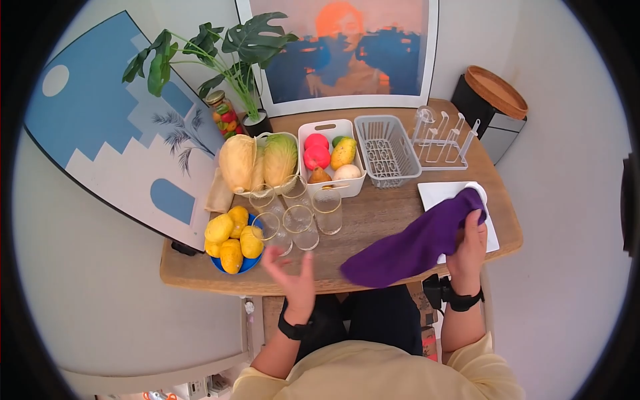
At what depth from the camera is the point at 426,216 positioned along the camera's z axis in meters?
0.250

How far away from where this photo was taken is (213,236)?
45.3cm

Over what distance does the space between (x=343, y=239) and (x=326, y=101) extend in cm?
56.0

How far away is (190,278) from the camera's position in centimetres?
50.4

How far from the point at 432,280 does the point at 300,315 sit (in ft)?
0.776

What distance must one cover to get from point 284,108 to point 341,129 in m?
0.287

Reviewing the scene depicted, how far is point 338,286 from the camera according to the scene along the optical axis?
0.475 m

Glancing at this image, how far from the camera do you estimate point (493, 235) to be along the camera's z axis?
0.461m

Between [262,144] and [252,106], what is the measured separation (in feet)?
0.594

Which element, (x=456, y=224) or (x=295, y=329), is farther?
(x=295, y=329)

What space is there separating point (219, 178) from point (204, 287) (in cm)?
36.3

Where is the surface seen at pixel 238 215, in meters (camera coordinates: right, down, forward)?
(-0.235, 0.025, 0.519)

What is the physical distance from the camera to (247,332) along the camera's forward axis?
42.70 inches

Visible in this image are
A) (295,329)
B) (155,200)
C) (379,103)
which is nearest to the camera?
(295,329)

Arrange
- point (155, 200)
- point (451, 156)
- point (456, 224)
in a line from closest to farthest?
1. point (456, 224)
2. point (155, 200)
3. point (451, 156)

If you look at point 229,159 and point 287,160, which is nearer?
point 229,159

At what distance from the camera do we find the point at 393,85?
0.699 metres

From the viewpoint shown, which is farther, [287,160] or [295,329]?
[287,160]

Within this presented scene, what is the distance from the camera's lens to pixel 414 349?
0.423 metres

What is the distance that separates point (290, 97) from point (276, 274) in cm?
68.5

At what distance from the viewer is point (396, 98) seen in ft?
2.448

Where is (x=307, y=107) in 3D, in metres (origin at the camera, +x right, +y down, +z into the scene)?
(-0.072, -0.401, 0.764)

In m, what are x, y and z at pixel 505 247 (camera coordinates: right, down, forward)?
(0.595, 0.137, 0.469)
